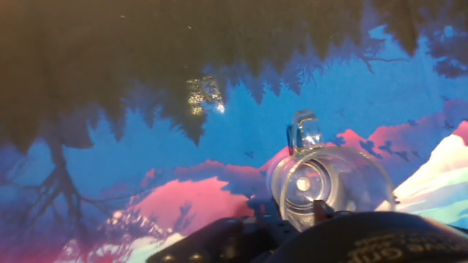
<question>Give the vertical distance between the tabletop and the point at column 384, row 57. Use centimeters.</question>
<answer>Approximately 0.0 centimeters</answer>
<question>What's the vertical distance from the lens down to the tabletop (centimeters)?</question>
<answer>Approximately 39.2 centimeters</answer>
